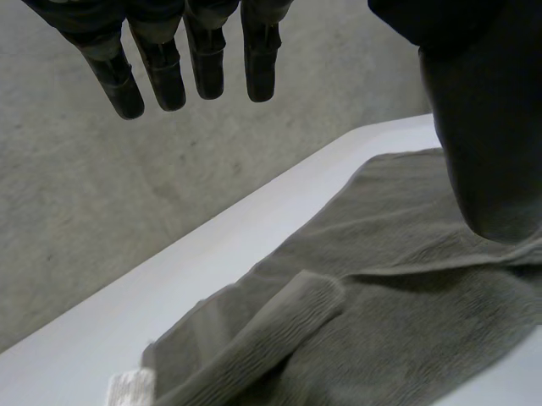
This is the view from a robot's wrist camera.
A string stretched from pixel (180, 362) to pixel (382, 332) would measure 8 inches.
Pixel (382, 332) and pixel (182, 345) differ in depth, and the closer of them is pixel (382, 332).
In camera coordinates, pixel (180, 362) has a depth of 13 inches.
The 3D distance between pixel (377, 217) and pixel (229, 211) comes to 16 inches.
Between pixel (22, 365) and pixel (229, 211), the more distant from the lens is pixel (229, 211).
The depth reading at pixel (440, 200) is 16 inches.
